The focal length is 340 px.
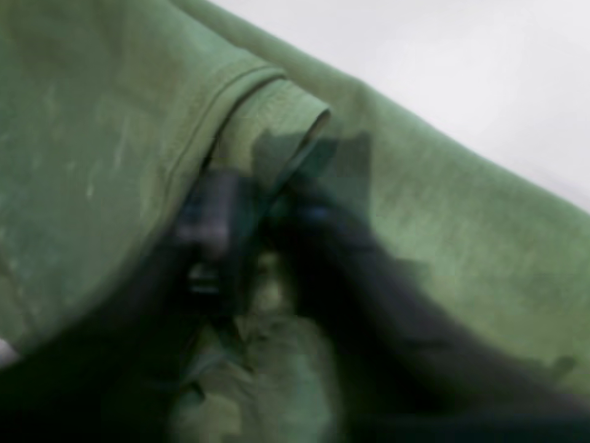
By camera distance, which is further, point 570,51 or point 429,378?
point 570,51

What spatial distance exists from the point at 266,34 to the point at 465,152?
7.6 centimetres

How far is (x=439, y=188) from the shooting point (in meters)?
0.105

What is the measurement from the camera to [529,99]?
10.7 centimetres

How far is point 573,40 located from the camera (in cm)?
10.2

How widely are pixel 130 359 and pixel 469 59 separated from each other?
120mm

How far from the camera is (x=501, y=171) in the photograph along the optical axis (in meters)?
0.105

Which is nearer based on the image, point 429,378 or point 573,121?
point 429,378

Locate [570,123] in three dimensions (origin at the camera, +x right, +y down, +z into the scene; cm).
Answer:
(7.9, -2.9, 10.6)

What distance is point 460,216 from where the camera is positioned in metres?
0.105

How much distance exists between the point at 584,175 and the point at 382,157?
0.059 m

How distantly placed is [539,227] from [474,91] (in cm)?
4.5

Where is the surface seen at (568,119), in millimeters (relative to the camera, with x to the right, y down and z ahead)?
(79, -30, 106)

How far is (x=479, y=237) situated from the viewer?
105 millimetres

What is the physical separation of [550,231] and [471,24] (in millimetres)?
65

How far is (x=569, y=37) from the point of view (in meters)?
0.102

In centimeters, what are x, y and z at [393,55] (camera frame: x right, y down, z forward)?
(3.1, -5.3, 11.2)

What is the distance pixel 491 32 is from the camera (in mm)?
105

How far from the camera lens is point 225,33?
11.5cm

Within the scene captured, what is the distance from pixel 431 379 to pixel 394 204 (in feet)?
0.208
